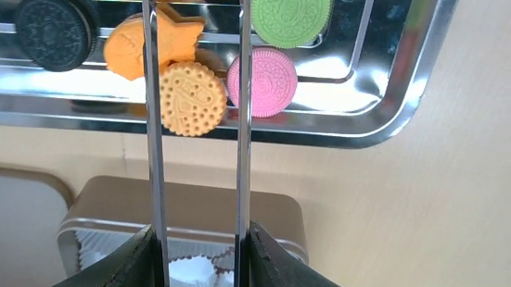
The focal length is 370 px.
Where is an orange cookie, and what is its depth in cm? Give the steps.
Position in the image: (193, 98)
Opposite edges: (193, 61), (193, 136)
Span in the image = 136 − 61 = 75 px
Real span ≈ 4.7 cm
Depth = focal length × real span ÷ span in the image = 370 × 4.7 ÷ 75 = 23.2 cm
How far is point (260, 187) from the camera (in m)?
0.290
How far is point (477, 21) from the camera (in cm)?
21.0
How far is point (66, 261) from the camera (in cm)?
28.5
